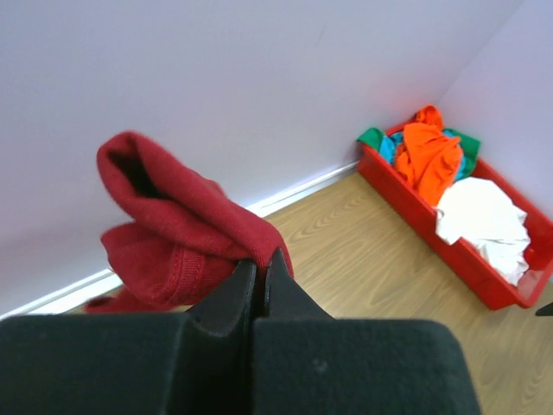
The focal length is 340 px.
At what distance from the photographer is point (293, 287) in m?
0.097

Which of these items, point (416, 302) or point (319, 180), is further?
point (319, 180)

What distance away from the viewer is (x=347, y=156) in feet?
2.487

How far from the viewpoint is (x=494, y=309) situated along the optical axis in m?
0.652

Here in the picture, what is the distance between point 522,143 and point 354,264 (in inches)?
19.47

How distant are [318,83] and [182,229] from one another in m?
0.395

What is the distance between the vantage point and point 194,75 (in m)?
0.320

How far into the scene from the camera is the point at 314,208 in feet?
2.206

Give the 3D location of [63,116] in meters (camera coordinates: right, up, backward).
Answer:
(-0.173, 0.077, -0.269)

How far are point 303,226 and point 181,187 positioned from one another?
523mm

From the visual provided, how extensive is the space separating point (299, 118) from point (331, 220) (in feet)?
0.780

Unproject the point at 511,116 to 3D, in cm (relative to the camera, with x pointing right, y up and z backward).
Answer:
(52.0, 21.2, -74.6)

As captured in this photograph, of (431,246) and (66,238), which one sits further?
(431,246)

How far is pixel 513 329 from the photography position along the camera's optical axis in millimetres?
651

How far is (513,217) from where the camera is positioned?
2.521 ft

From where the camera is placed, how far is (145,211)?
0.399 feet

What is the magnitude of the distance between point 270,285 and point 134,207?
0.059m

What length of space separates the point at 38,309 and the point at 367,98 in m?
0.595

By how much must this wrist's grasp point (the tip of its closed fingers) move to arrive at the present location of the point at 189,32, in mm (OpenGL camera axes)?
(-68, 168, -131)

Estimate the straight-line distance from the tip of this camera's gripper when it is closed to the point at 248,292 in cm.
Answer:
5.6

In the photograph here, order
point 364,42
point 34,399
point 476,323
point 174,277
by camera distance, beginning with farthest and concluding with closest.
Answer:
point 476,323 → point 364,42 → point 174,277 → point 34,399

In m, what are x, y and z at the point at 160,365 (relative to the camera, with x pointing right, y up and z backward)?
(-0.011, -0.015, -0.032)

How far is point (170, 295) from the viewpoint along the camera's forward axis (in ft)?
0.408

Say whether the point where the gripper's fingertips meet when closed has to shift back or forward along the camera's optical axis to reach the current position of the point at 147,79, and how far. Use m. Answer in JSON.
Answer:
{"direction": "forward", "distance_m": 0.143}

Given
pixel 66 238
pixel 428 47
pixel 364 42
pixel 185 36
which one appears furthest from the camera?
pixel 428 47

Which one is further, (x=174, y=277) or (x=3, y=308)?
(x=3, y=308)

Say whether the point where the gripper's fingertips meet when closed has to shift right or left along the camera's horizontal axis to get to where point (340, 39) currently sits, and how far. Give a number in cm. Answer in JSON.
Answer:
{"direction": "right", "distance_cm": 8.2}
